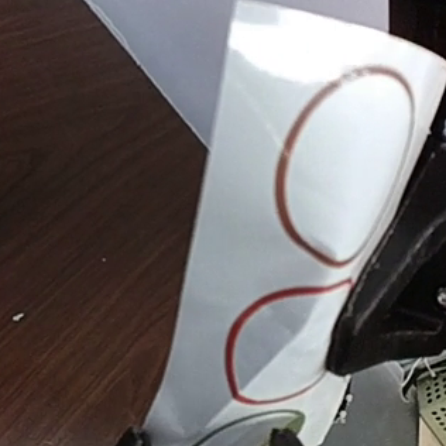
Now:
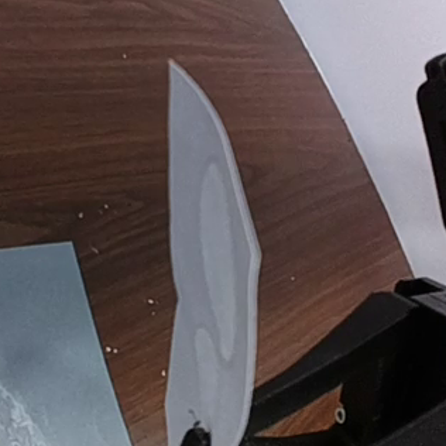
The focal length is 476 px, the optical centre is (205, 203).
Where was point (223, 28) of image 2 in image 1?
out of view
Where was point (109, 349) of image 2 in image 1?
out of view
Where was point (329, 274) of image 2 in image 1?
[149, 240]
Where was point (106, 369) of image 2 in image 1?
out of view
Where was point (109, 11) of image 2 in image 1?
out of view
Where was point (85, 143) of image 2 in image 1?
out of view
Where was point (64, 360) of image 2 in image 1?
out of view
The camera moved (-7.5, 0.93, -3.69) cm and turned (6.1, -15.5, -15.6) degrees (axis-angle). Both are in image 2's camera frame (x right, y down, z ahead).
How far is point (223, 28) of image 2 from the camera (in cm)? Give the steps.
Same point in image 1: out of view, so can't triangulate
Depth ~ 52.9 cm
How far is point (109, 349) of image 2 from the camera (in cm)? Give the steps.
Same point in image 1: out of view, so can't triangulate
Depth ~ 28.4 cm
